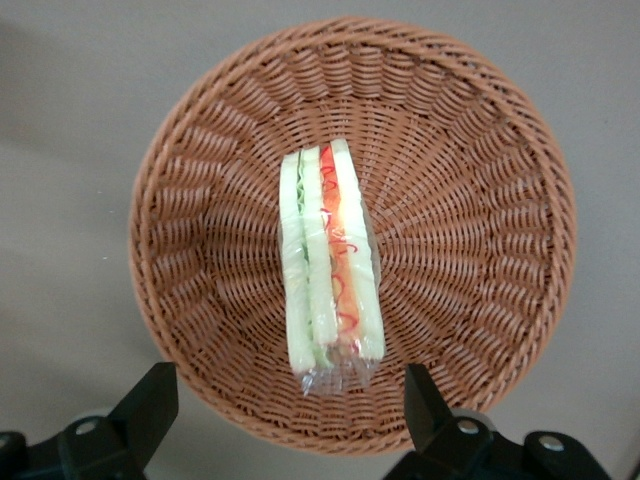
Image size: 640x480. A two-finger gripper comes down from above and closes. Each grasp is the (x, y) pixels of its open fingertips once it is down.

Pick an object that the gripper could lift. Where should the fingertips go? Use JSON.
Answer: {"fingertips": [[264, 265], [396, 248]]}

